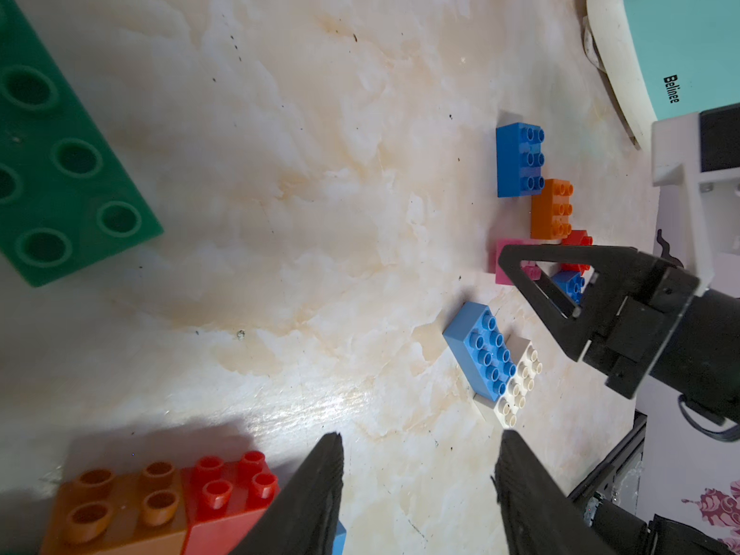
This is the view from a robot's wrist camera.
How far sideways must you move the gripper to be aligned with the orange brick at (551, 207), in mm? 113 mm right or so.
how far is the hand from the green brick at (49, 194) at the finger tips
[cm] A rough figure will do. Approximately 12 cm.
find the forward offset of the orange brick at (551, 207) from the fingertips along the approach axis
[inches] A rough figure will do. 8 in along the approach axis.
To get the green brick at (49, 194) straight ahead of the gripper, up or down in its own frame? Move up.
